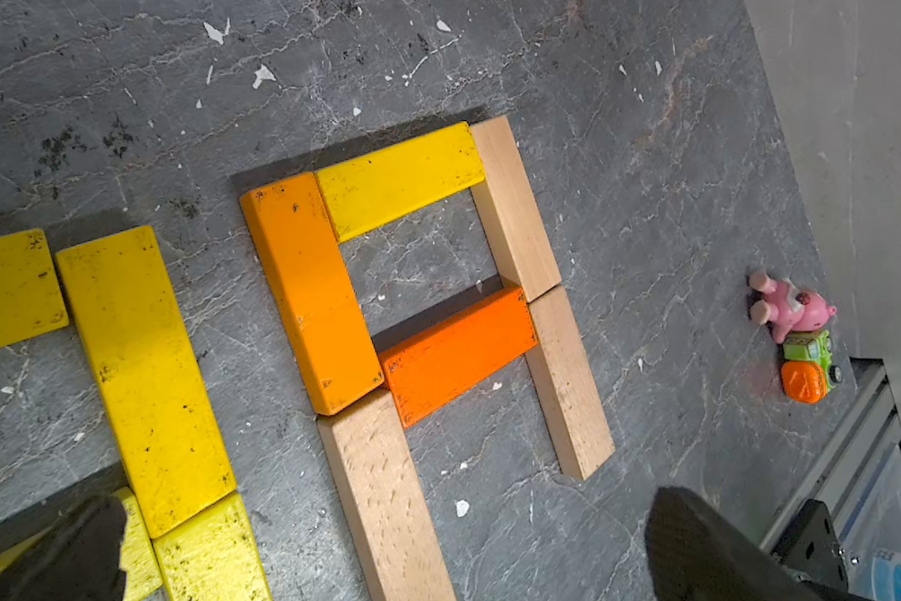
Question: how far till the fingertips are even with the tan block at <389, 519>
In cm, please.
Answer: approximately 8.4cm

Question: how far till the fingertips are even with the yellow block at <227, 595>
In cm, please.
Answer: approximately 4.9cm

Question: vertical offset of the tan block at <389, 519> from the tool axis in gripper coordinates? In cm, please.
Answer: 11.0cm down

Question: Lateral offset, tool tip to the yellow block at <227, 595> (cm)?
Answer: 5.3cm left

